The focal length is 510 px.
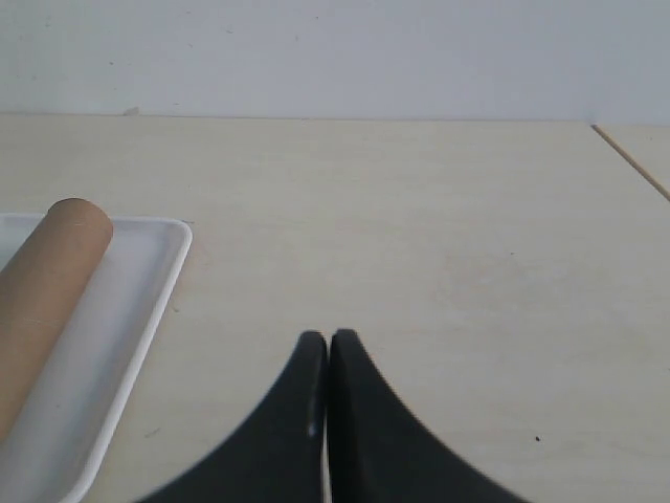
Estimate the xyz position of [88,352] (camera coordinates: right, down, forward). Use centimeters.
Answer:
(-16.0, 8.0, 33.9)

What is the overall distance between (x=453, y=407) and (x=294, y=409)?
0.829 feet

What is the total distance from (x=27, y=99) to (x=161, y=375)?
49.1 cm

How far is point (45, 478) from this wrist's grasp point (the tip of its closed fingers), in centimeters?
23.2

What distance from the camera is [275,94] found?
0.640 meters

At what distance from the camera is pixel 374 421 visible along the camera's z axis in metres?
0.079

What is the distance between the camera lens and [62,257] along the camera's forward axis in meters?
0.345

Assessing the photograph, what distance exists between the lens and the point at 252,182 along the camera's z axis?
52.4 centimetres

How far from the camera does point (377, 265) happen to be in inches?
16.44

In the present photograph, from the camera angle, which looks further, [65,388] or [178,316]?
[178,316]

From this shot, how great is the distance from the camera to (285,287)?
39.5cm

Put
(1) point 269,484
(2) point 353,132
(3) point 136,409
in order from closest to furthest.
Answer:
(1) point 269,484
(3) point 136,409
(2) point 353,132

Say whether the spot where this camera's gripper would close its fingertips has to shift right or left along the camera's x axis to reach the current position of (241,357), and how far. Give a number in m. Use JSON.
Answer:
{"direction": "left", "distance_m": 0.060}

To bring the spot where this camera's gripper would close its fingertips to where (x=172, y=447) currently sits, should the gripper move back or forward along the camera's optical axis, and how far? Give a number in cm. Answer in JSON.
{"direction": "forward", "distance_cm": 16.6}

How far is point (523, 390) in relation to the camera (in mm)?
321

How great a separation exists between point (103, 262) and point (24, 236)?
81 mm

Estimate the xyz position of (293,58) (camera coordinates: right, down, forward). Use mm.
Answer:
(-47, -203, 611)

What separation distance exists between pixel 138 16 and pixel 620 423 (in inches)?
23.34

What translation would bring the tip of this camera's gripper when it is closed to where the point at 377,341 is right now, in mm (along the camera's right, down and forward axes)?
(30, 44, 231)

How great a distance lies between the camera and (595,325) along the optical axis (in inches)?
14.48

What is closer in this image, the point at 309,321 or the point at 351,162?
the point at 309,321

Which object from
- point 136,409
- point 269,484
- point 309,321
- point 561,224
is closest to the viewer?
point 269,484

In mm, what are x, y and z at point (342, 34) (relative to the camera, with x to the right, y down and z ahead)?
(11, -224, 593)

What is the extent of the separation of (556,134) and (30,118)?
0.645m

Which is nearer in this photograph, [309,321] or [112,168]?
[309,321]

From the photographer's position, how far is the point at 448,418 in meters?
0.304

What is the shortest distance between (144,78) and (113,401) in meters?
0.443
